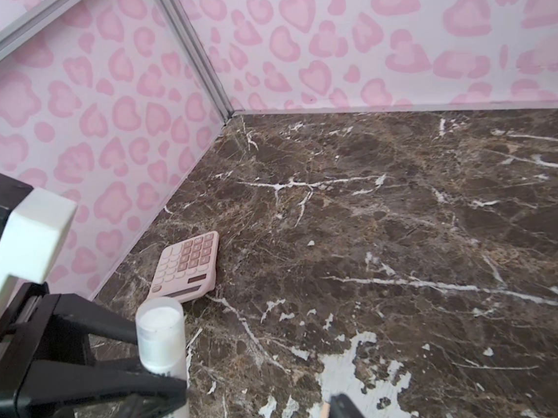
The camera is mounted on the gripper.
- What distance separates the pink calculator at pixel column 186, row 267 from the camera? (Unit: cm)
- Approximately 53.1 cm.
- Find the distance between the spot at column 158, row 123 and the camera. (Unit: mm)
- The depth is 750 mm.
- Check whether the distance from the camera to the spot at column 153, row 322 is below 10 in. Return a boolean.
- True
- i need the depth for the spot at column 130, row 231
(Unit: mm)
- Roughly 735 mm from the viewpoint.
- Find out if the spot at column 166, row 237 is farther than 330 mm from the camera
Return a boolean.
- True
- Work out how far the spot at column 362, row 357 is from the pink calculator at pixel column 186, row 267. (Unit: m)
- Roughly 0.290 m in a straight line.
